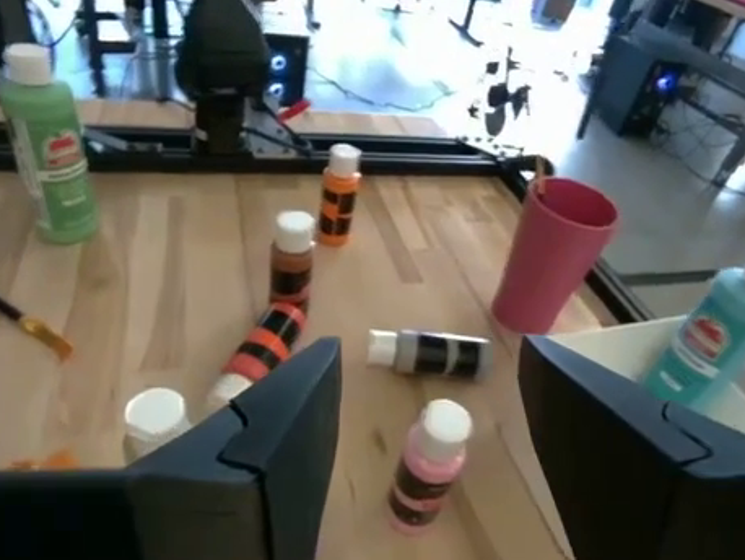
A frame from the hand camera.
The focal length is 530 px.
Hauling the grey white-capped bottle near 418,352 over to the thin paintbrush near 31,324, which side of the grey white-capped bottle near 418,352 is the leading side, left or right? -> left
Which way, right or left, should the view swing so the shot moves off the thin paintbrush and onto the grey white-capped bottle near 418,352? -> right
